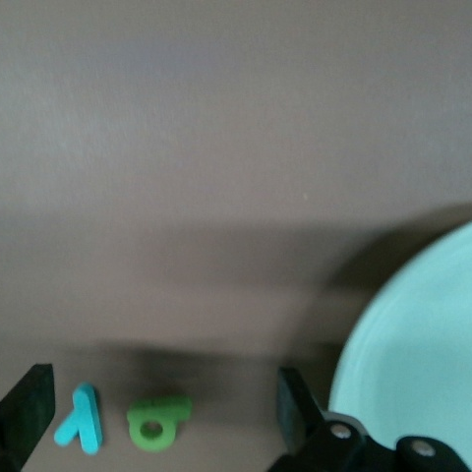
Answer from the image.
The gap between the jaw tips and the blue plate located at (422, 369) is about 121 mm.
